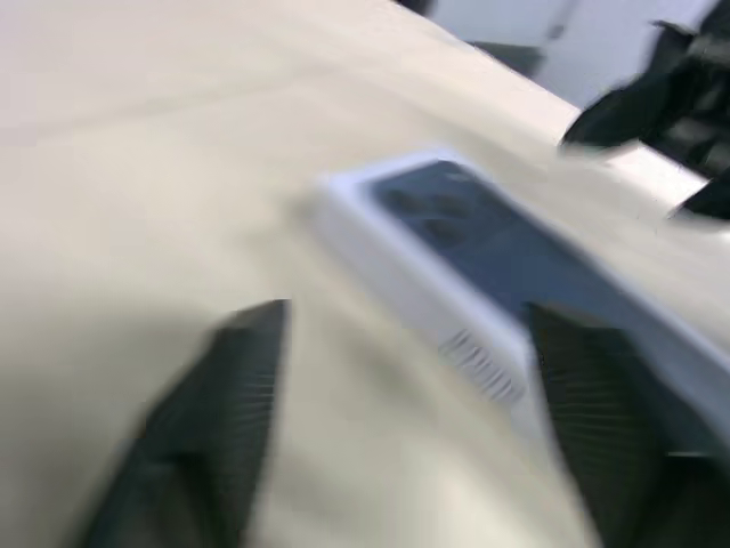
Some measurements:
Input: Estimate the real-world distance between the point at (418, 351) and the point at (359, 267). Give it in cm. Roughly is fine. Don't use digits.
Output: four centimetres
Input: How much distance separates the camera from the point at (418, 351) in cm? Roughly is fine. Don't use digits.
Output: fifteen centimetres
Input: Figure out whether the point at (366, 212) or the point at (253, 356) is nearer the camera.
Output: the point at (253, 356)
